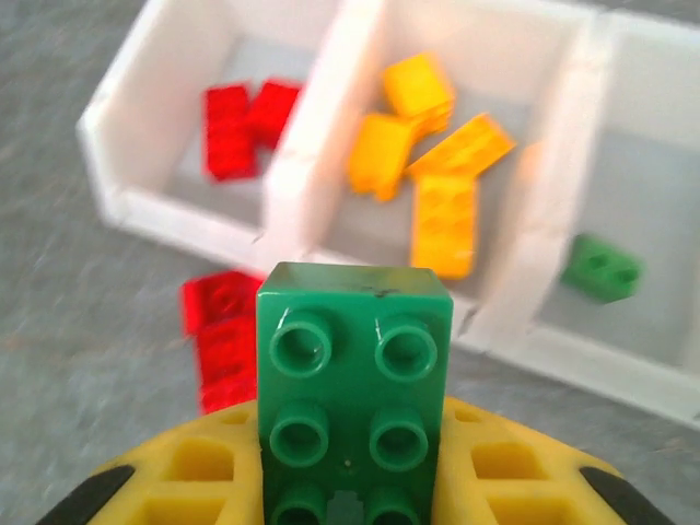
Is the green lego located at (x=353, y=371) nearer the camera than the containers located at (x=317, y=164), or is it the reverse?
=> Comparing the green lego located at (x=353, y=371) and the containers located at (x=317, y=164), the smaller distance from the camera belongs to the green lego.
Find the distance between pixel (x=73, y=258) and the camera.
=> The camera's distance to pixel (x=73, y=258) comes out to 294 mm.
Could you estimate how far pixel (x=322, y=191) is from the camera?
=> From where the picture was taken, pixel (x=322, y=191) is about 229 mm away.
